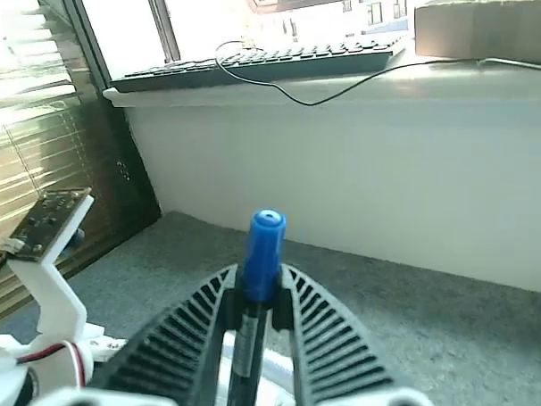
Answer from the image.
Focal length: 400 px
**What distance separates the pen at (263,244) from the camera? Tell me briefly.**
4.6 inches, roughly.

**What distance separates the point at (536,40) from the camera? Tell me briefly.**
13.2 inches, roughly.

**What distance separates the point at (66,23) from the camera? Tell me briefly.**
27.0 inches, roughly.

